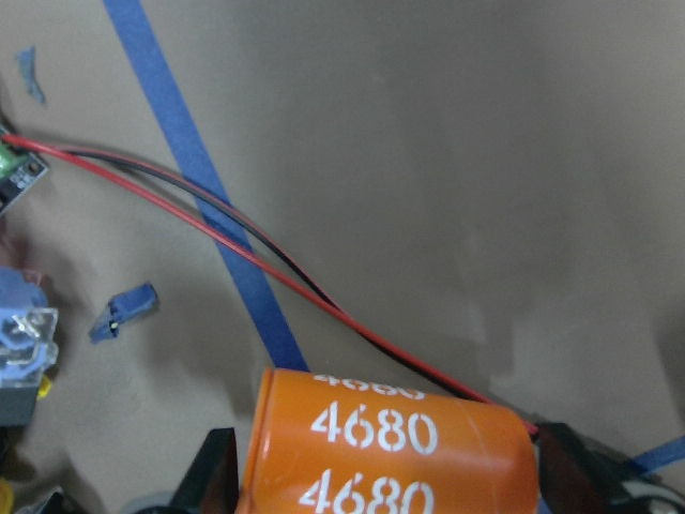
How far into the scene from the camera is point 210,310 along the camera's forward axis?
0.163m

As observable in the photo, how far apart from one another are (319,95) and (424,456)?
0.108 meters

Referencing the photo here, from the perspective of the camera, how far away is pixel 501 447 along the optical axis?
130mm

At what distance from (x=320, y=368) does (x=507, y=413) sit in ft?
0.204

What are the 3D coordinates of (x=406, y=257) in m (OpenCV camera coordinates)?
(0.020, 0.000, 0.166)

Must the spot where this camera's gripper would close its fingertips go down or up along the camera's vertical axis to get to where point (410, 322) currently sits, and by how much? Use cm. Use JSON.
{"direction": "up", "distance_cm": 3.6}

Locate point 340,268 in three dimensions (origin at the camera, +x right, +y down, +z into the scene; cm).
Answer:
(-0.2, 0.3, 16.4)

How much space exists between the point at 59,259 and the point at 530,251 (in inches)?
6.05

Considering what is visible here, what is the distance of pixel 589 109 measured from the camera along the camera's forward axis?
0.162 meters

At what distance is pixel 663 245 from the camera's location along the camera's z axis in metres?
0.172

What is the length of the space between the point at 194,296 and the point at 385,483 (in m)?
0.084

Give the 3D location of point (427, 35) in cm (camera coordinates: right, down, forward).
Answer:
(2.6, -6.9, 15.4)

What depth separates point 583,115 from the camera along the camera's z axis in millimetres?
162

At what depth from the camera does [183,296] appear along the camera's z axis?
162mm

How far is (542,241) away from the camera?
0.553 ft

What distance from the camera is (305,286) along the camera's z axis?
164mm

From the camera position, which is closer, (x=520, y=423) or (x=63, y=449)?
(x=520, y=423)

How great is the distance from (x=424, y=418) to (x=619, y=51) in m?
0.131

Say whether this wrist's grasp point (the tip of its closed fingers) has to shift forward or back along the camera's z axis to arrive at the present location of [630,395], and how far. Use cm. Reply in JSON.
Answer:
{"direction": "forward", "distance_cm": 2.1}

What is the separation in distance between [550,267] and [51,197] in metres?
0.164

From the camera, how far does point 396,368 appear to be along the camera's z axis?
17.2 centimetres

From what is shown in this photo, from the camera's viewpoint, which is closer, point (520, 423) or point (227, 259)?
point (520, 423)

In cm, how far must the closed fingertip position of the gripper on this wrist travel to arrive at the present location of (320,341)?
3.7

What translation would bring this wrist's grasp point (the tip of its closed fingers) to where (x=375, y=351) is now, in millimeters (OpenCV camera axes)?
(-2, -26, 10)
